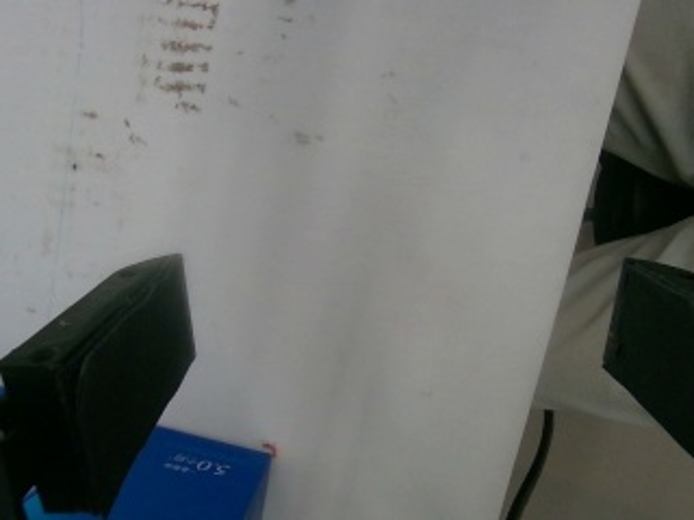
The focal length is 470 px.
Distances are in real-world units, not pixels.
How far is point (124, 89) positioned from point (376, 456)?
0.262 m

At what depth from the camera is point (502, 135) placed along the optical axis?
0.850 ft

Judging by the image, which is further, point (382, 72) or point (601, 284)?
point (601, 284)

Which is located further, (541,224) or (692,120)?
(692,120)

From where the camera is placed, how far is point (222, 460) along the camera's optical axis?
276mm

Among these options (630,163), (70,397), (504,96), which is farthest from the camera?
(630,163)

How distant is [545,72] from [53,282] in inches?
12.28

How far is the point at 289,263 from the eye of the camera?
27.5 centimetres

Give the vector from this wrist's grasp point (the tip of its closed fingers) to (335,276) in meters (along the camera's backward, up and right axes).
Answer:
(-0.161, -0.002, -0.018)

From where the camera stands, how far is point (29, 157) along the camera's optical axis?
28.0 centimetres

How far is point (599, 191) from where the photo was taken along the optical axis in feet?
1.674

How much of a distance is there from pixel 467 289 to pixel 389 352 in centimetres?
5.8

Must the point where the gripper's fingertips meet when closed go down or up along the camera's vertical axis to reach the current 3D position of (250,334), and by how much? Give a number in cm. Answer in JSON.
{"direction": "down", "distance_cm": 3.7}

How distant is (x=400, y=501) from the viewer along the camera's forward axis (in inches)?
11.32

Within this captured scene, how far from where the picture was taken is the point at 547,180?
0.260m

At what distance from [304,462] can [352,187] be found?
17.0 cm

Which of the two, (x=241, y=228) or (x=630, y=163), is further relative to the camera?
(x=630, y=163)

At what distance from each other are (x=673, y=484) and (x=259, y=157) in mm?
1110

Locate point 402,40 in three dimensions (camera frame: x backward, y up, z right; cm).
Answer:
(-25.7, 12.0, 3.0)

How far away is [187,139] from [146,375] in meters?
0.218

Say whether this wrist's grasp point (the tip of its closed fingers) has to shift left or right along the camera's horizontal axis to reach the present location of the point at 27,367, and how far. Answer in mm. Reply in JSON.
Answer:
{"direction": "left", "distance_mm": 51}

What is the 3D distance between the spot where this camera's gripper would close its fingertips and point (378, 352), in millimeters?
171

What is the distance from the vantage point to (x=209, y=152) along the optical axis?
0.271 meters

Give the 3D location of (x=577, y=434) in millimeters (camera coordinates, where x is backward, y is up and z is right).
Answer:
(-939, -352, 466)

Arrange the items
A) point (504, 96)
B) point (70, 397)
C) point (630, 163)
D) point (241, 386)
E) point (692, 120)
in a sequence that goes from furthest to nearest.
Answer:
point (630, 163) → point (692, 120) → point (241, 386) → point (504, 96) → point (70, 397)

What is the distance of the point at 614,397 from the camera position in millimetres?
403

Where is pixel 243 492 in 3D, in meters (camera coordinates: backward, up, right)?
(-0.256, -0.127, -0.056)
